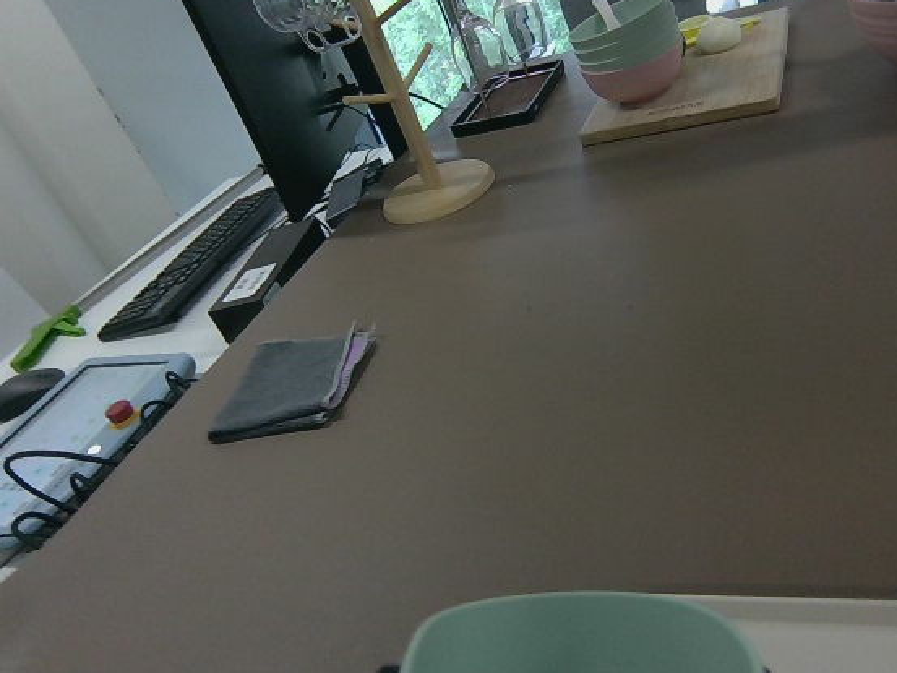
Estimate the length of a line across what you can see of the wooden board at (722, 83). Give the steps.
Actual size: about 24.7 cm
Endpoints: (610, 140), (784, 53)
Apparent size = sqrt((784 - 610)^2 + (140 - 53)^2) = 195 px
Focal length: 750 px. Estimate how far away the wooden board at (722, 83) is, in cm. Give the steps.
Distance = focal length * actual size / apparent size = 750 * 24.7 / 195 = 95.0 cm
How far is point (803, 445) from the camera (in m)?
0.448
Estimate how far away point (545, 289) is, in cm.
68.8
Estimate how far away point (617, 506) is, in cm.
45.4
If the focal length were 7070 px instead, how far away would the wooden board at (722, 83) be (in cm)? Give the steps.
Distance = focal length * actual size / apparent size = 7070 * 24.7 / 195 = 895.5 cm
